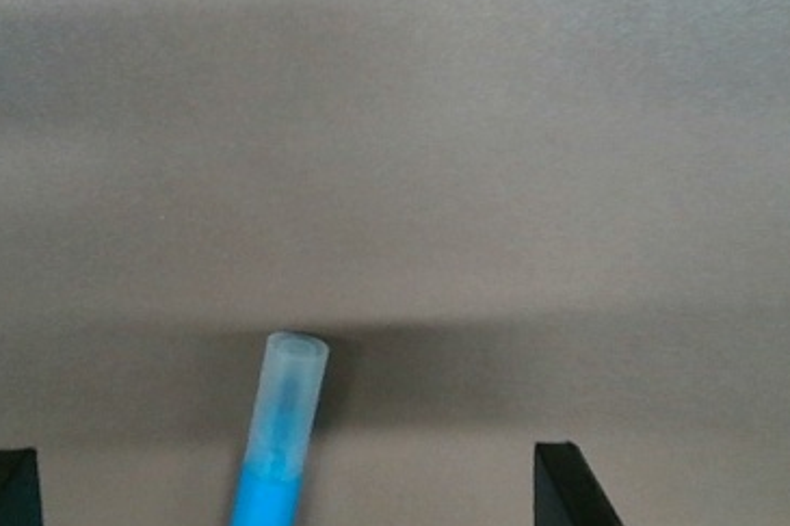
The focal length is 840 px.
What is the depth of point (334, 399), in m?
0.214
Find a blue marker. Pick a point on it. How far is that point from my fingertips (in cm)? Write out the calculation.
Where the fingertips would meet: at (287, 460), depth ≈ 16.4 cm
Blue marker: at (291, 369), depth ≈ 20.7 cm
Ahead = object depth − fingertip depth = 20.7 − 16.4 = 4.3 cm
Right of the fingertips ≈ -0.2 cm
Down from the fingertips ≈ -0.7 cm
Total distance = √(ahead² + right² + down²) = √(4.3² + (-0.2)² + (-0.7)²) = 4.4 cm
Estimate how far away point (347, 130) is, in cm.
20.0
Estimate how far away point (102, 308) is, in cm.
21.1
